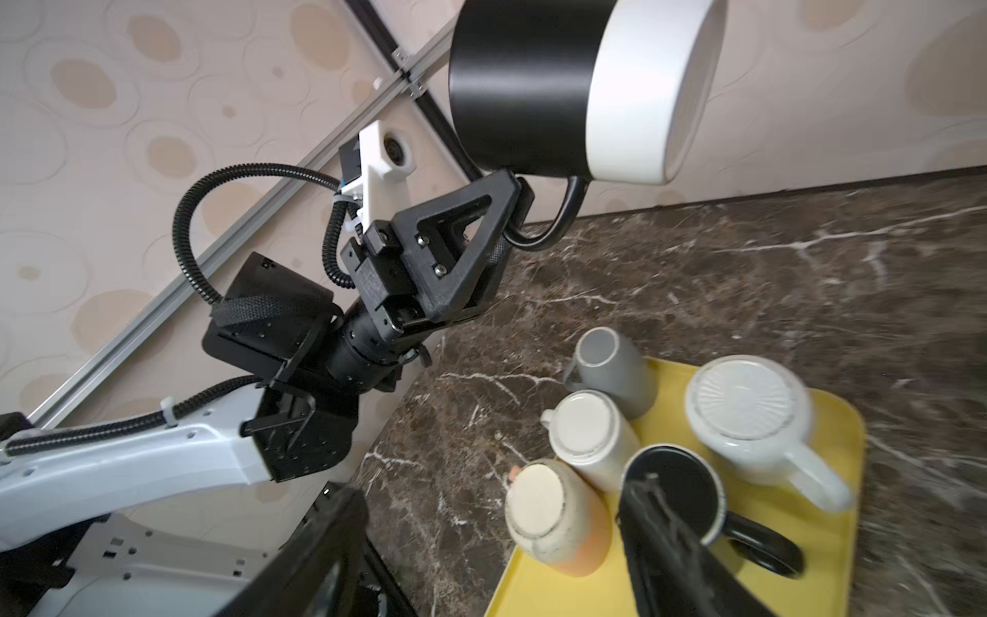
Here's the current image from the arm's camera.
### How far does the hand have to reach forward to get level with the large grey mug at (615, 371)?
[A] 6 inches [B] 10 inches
B

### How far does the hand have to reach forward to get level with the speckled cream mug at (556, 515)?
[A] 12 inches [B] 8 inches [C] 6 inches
C

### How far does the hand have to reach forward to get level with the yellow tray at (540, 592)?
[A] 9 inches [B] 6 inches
B

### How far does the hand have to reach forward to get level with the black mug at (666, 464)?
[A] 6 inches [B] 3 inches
A

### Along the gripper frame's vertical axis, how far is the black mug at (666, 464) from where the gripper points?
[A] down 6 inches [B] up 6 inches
A

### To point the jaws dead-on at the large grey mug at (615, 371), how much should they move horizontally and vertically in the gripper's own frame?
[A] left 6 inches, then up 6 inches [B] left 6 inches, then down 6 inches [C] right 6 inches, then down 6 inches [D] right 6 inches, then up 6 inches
C

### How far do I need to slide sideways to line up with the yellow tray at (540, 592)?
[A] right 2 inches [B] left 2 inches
A

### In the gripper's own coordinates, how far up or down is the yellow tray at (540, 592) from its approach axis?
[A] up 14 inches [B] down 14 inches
B

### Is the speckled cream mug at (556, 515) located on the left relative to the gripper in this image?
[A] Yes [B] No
B

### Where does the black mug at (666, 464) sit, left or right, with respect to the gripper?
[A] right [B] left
A

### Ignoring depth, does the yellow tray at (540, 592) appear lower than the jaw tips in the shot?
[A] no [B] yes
B

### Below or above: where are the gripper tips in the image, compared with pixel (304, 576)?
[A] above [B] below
A

